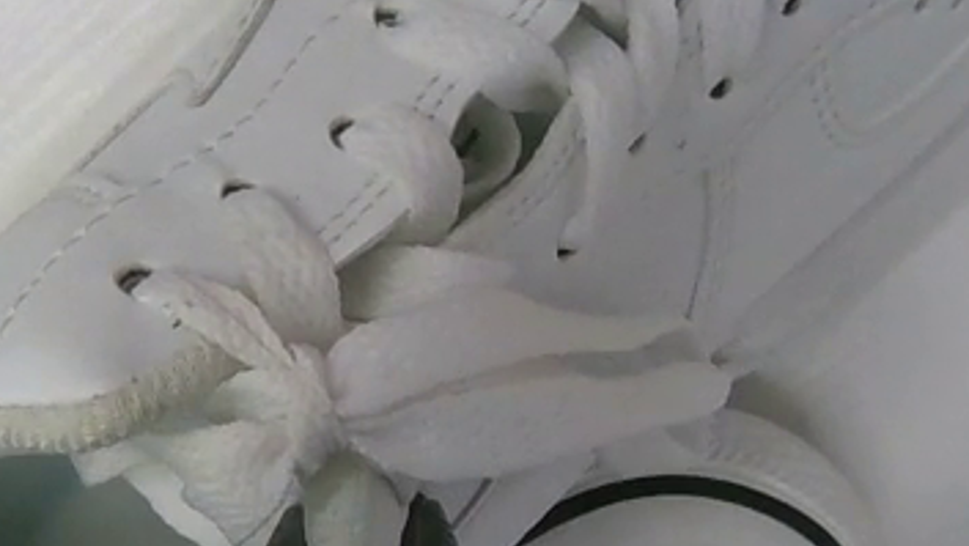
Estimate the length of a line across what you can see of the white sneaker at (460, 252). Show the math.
Real size ≈ 6.4 cm
Edge pixels: (224, 28), (646, 429)
Size in pixels = √((646 − 224)² + (429 − 28)²) = 582 px
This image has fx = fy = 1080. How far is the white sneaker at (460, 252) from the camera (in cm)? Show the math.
Depth = focal length × real size ÷ size in pixels = 1080 × 6.4 ÷ 582 = 11.9 cm
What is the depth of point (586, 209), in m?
0.123
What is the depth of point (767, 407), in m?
0.205
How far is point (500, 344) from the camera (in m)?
0.106
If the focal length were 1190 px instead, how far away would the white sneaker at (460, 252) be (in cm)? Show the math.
Depth = focal length × real size ÷ size in pixels = 1190 × 6.4 ÷ 582 = 13.1 cm
